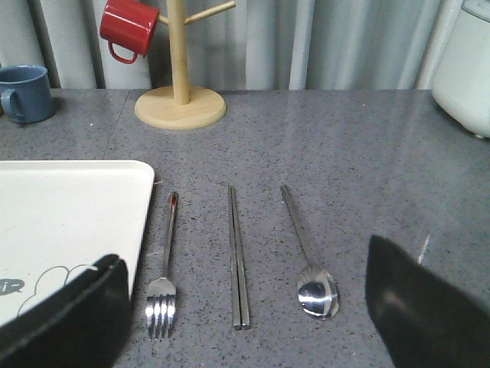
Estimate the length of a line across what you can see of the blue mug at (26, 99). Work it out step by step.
True size ≈ 8.8 cm
Edges: (23, 65), (29, 122)
Size in the image = √((29 - 23)² + (122 - 65)²) = 57 px
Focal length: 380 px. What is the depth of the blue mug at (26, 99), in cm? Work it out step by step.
Distance = focal length × true size / size in the image = 380 × 8.8 / 57 = 58.7 cm
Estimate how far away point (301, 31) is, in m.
0.669
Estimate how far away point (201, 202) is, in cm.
43.8
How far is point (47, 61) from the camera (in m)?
0.674
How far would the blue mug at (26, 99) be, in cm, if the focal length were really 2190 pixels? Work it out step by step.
Distance = focal length × true size / size in the image = 2190 × 8.8 / 57 = 338.1 cm
